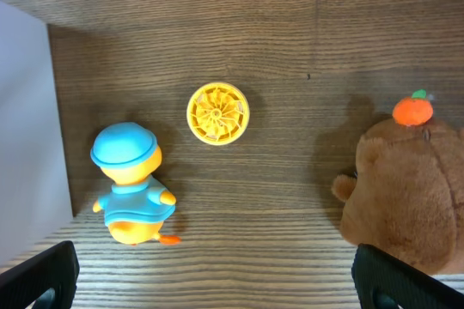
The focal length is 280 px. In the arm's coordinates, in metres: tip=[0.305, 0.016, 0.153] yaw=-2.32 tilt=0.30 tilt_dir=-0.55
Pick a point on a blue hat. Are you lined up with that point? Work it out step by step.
Blue hat: at (125, 142)
Spot straight below the gripper: (229, 167)
Offset right in the picture ~ -0.080 m
Offset up in the picture ~ 0.026 m
Picture right, in the arm's axes = (cos(yaw), sin(yaw)) = (cos(-2.32), sin(-2.32)) = (-0.681, -0.732)
Picture up, in the arm's axes = (-sin(yaw), cos(yaw)) = (0.732, -0.681)
Move = offset right * picture right + offset up * picture up = -0.080 * (-0.681, -0.732) + 0.026 * (0.732, -0.681) = (0.074, 0.041) m
New position = tip + move = (0.305, 0.016) + (0.074, 0.041) = (0.379, 0.057) m
Distance to move = sqrt(0.074**2 + 0.041**2) = 0.085 m
Lined up (within 0.02 m)? 0.085 >= 0.02, so no
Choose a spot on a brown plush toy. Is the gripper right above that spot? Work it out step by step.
Brown plush toy: at (418, 213)
Spot straight below the gripper: (229, 167)
Offset right in the picture ~ 0.121 m
Offset up in the picture ~ -0.014 m
Picture right, in the arm's axes = (cos(yaw), sin(yaw)) = (cos(-2.32), sin(-2.32)) = (-0.681, -0.732)
Picture up, in the arm's axes = (-sin(yaw), cos(yaw)) = (0.732, -0.681)
Move = offset right * picture right + offset up * picture up = 0.121 * (-0.681, -0.732) + (-0.014) * (0.732, -0.681) = (-0.093, -0.079) m
New position = tip + move = (0.305, 0.016) + (-0.093, -0.079) = (0.212, -0.063) m
Distance to move = sqrt((-0.093)**2 + (-0.079)**2) = 0.122 m
Lined up (within 0.02 m)? 0.122 >= 0.02, so no
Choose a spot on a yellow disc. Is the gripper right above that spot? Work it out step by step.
Yellow disc: at (218, 112)
Spot straight below the gripper: (229, 167)
Offset right in the picture ~ -0.008 m
Offset up in the picture ~ 0.050 m
Picture right, in the arm's axes = (cos(yaw), sin(yaw)) = (cos(-2.32), sin(-2.32)) = (-0.681, -0.732)
Picture up, in the arm's axes = (-sin(yaw), cos(yaw)) = (0.732, -0.681)
Move = offset right * picture right + offset up * picture up = -0.008 * (-0.681, -0.732) + 0.050 * (0.732, -0.681) = (0.042, -0.028) m
New position = tip + move = (0.305, 0.016) + (0.042, -0.028) = (0.347, -0.012) m
Distance to move = sqrt(0.042**2 + (-0.028)**2) = 0.050 m
Lined up (within 0.02 m)? 0.050 >= 0.02, so no
